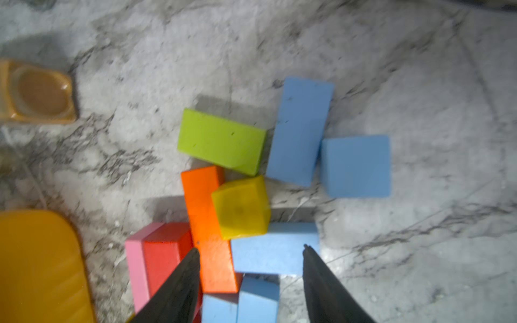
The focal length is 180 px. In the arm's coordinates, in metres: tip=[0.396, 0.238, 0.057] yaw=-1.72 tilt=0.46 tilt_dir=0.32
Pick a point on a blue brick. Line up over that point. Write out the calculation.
Blue brick: pixel (273, 252)
Going straight down, the gripper lands at: (262, 233)
Gap right in the image ≈ 0.008 m
Gap up in the image ≈ -0.012 m
Image right, in the arm's axes = (cos(yaw), sin(yaw)) = (cos(-1.72), sin(-1.72)) = (-0.149, -0.989)
Image up, in the arm's axes = (-sin(yaw), cos(yaw)) = (0.989, -0.149)
Move = gap right · image right + gap up · image up = 0.008 · (-0.149, -0.989) + (-0.012) · (0.989, -0.149) = (-0.013, -0.006) m
New position = tip + move = (0.396, 0.238) + (-0.013, -0.006) = (0.383, 0.232) m
Distance to move = √((-0.013)² + (-0.006)²) = 0.014 m
Lined up already (within 0.02 m)? 0.014 < 0.02, so yes
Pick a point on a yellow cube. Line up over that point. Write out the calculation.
Yellow cube: pixel (241, 206)
Going straight down, the gripper lands at: (262, 233)
Gap right in the image ≈ -0.010 m
Gap up in the image ≈ 0.021 m
Image right, in the arm's axes = (cos(yaw), sin(yaw)) = (cos(-1.72), sin(-1.72)) = (-0.149, -0.989)
Image up, in the arm's axes = (-sin(yaw), cos(yaw)) = (0.989, -0.149)
Move = gap right · image right + gap up · image up = -0.010 · (-0.149, -0.989) + 0.021 · (0.989, -0.149) = (0.022, 0.007) m
New position = tip + move = (0.396, 0.238) + (0.022, 0.007) = (0.418, 0.245) m
Distance to move = √(0.022² + 0.007²) = 0.023 m
Lined up already (within 0.02 m)? 0.023 ≥ 0.02, so no
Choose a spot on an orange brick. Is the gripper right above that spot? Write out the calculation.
Orange brick: pixel (208, 229)
Going straight down, the gripper lands at: (262, 233)
Gap right in the image ≈ -0.041 m
Gap up in the image ≈ -0.002 m
Image right, in the arm's axes = (cos(yaw), sin(yaw)) = (cos(-1.72), sin(-1.72)) = (-0.149, -0.989)
Image up, in the arm's axes = (-sin(yaw), cos(yaw)) = (0.989, -0.149)
Move = gap right · image right + gap up · image up = -0.041 · (-0.149, -0.989) + (-0.002) · (0.989, -0.149) = (0.004, 0.041) m
New position = tip + move = (0.396, 0.238) + (0.004, 0.041) = (0.400, 0.279) m
Distance to move = √(0.004² + 0.041²) = 0.041 m
Lined up (within 0.02 m)? 0.041 ≥ 0.02, so no
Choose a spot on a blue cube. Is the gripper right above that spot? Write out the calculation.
Blue cube: pixel (356, 166)
Going straight down, the gripper lands at: (262, 233)
Gap right in the image ≈ 0.051 m
Gap up in the image ≈ 0.046 m
Image right, in the arm's axes = (cos(yaw), sin(yaw)) = (cos(-1.72), sin(-1.72)) = (-0.149, -0.989)
Image up, in the arm's axes = (-sin(yaw), cos(yaw)) = (0.989, -0.149)
Move = gap right · image right + gap up · image up = 0.051 · (-0.149, -0.989) + 0.046 · (0.989, -0.149) = (0.038, -0.057) m
New position = tip + move = (0.396, 0.238) + (0.038, -0.057) = (0.434, 0.181) m
Distance to move = √(0.038² + (-0.057)²) = 0.069 m
Lined up (within 0.02 m)? 0.069 ≥ 0.02, so no
